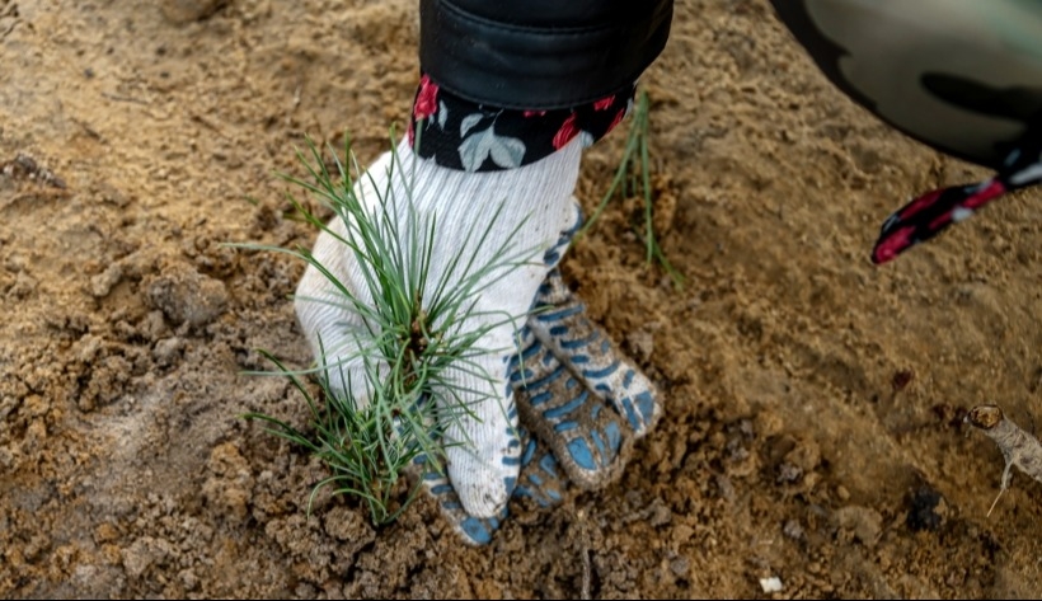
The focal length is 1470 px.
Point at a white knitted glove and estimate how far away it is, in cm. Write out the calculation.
Pixel: (503, 295)
Opposite edges: (458, 173), (463, 506)
Span in pixels = √((463 − 458)² + (506 − 173)²) = 333 px
Physical span ≈ 15.5 cm
Depth = focal length × physical span / span in pixels = 1470 × 15.5 / 333 = 68.4 cm
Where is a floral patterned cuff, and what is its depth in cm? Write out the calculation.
Pixel: (502, 130)
Opposite edges: (408, 132), (622, 120)
Span in pixels = √((622 − 408)² + (132 − 120)²) = 214 px
Physical span ≈ 8.8 cm
Depth = focal length × physical span / span in pixels = 1470 × 8.8 / 214 = 60.4 cm
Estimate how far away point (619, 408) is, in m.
0.785
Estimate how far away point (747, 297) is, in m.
0.855
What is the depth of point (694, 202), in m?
0.890
